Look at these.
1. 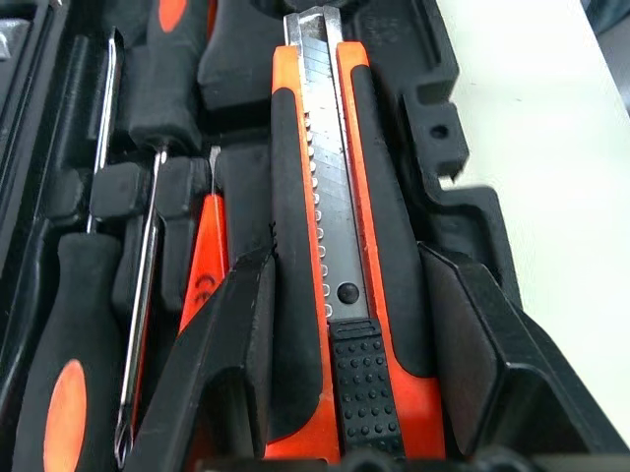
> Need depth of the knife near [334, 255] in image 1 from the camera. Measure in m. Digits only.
0.104
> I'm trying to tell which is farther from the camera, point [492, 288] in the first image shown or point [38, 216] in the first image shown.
point [38, 216] in the first image shown
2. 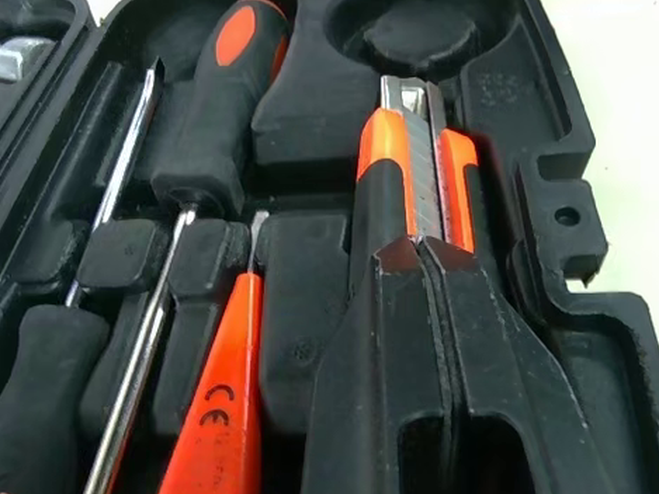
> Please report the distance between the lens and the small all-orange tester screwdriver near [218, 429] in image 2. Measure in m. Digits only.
0.102
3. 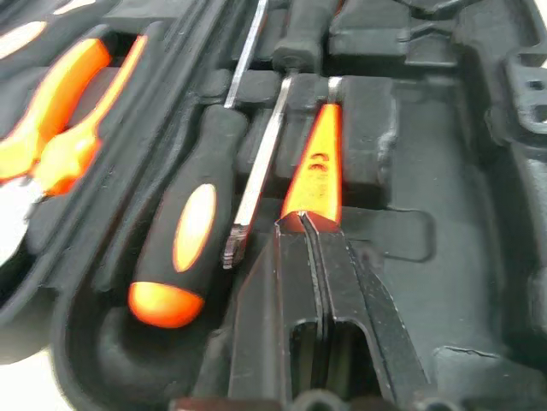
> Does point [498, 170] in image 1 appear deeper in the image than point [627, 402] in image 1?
Yes.
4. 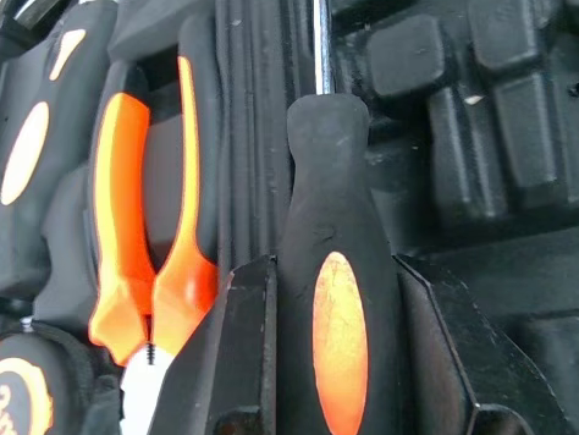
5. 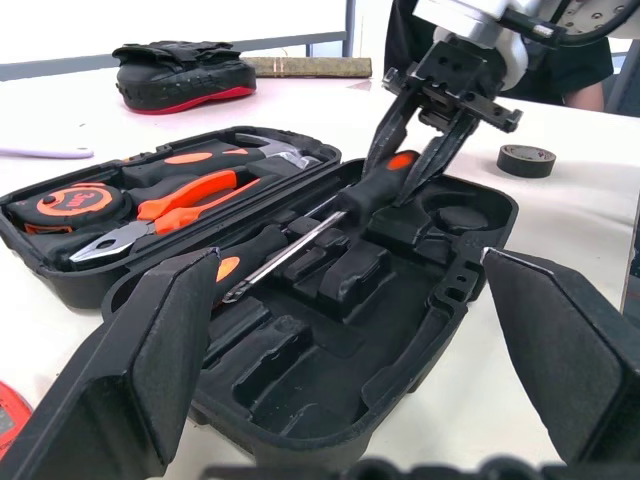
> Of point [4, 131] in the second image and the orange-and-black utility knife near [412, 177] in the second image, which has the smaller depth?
orange-and-black utility knife near [412, 177] in the second image
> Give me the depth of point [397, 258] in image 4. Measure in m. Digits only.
0.091
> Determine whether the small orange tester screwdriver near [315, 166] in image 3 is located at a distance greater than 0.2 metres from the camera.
No.
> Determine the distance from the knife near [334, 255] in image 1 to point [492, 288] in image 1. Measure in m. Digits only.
0.041
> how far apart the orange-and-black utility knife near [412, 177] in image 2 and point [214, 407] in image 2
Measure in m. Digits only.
0.061
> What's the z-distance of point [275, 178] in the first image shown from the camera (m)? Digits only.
0.113
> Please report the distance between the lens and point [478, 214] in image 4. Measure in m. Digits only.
0.094
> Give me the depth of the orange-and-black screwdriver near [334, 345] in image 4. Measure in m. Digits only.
0.072
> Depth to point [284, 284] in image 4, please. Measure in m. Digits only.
0.080
